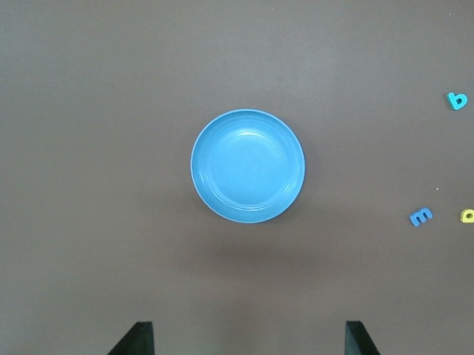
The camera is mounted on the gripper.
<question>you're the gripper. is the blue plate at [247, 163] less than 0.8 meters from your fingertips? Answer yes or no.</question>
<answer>Yes</answer>
